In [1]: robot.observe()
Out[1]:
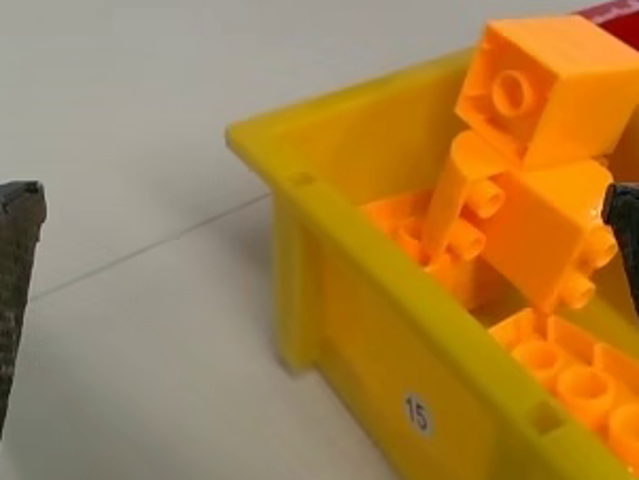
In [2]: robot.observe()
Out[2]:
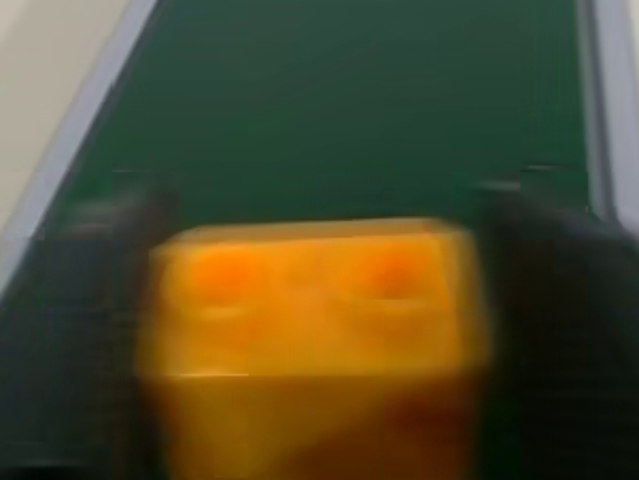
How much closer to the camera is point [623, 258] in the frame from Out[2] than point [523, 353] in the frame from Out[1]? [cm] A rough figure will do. 14
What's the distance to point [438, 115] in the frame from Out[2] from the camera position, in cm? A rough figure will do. 13
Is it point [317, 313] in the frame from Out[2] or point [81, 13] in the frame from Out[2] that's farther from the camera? point [81, 13] in the frame from Out[2]
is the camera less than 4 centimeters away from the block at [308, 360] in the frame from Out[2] no
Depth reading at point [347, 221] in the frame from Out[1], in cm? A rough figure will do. 20
